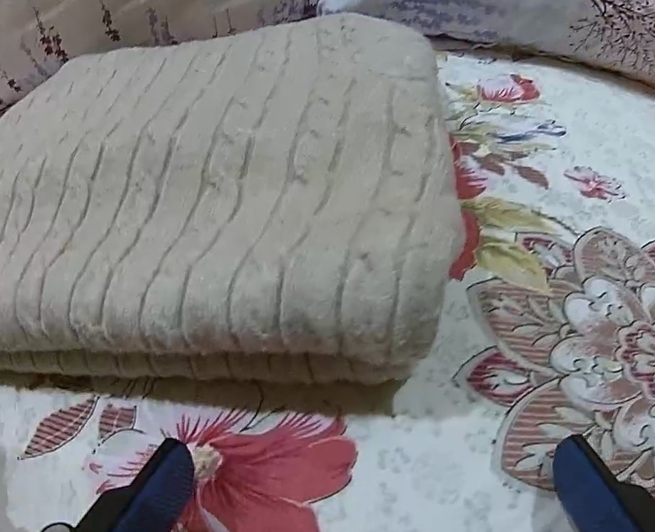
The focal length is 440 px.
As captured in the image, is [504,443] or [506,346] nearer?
[504,443]

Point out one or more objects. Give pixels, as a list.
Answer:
- beige cable-knit garment (205, 220)

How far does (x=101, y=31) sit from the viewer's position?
28.4 cm

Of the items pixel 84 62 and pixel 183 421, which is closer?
pixel 183 421

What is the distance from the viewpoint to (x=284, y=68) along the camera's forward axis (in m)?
0.171

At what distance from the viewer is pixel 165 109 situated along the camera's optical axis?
15.5 centimetres

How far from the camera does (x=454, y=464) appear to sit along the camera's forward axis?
4.30 inches

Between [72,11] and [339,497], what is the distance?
1.226 feet

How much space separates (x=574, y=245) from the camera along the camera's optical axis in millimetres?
156

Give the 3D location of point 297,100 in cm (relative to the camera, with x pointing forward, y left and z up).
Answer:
(14.9, 1.2, 5.9)

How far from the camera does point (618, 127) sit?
214mm

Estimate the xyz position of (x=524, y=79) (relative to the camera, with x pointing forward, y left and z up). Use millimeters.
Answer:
(247, -123, 126)

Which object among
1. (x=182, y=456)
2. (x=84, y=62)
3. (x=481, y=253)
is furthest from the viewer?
(x=84, y=62)

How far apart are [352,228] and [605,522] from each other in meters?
0.090

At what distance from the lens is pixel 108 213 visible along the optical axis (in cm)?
13.4

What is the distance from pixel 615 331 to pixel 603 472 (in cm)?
7.2

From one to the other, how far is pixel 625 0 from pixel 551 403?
267 mm

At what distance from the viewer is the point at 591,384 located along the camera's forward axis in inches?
4.68
